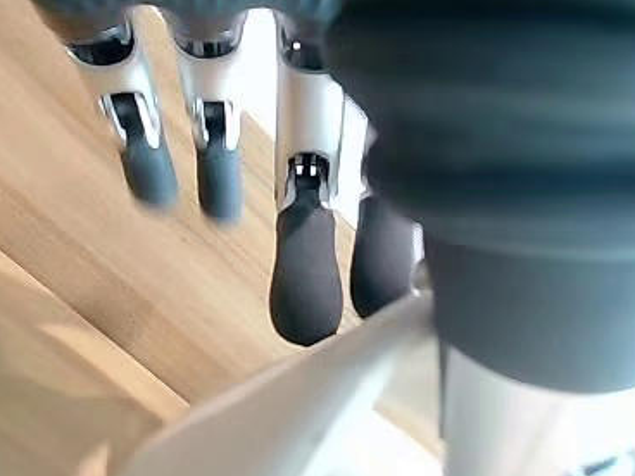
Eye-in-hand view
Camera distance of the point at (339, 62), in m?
0.055 meters.
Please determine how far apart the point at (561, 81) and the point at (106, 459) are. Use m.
0.090 meters.
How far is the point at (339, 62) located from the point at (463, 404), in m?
0.045 meters.
